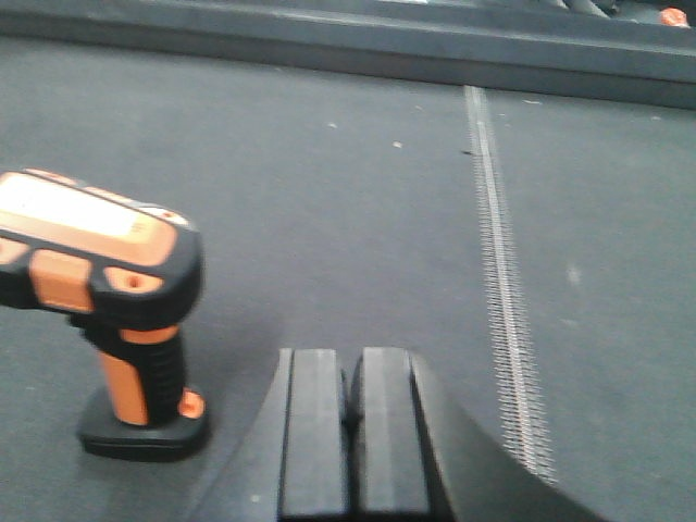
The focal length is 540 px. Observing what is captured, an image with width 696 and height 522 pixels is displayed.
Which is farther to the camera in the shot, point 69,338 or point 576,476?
point 69,338

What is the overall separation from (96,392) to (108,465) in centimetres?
4.6

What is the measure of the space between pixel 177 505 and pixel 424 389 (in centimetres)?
28.3

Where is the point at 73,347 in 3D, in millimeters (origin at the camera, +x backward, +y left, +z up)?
(-405, 206, -76)

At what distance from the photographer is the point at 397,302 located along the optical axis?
1.521 feet

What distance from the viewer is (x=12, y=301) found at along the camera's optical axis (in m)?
0.238

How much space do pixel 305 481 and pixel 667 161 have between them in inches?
29.19

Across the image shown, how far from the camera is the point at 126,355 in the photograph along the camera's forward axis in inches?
11.34

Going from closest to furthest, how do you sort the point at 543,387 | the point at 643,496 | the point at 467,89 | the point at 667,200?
the point at 643,496 → the point at 543,387 → the point at 667,200 → the point at 467,89

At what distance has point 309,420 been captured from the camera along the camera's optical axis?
0.088 meters

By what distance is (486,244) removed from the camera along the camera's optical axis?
20.97 inches

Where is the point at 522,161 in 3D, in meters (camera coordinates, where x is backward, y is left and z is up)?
(-0.662, -0.210, 0.102)

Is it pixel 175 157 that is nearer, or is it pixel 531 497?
pixel 531 497

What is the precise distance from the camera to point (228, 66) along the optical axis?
831 mm

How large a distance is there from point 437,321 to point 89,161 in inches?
16.64

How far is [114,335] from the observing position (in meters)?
0.278

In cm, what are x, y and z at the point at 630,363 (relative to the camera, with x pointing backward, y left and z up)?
(-42.7, -21.9, -9.3)

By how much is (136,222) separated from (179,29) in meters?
0.676

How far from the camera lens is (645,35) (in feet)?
3.148

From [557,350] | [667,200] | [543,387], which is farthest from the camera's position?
[667,200]

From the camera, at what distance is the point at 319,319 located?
44.3 centimetres

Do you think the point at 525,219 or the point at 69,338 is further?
the point at 525,219

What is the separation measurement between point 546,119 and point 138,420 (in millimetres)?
650
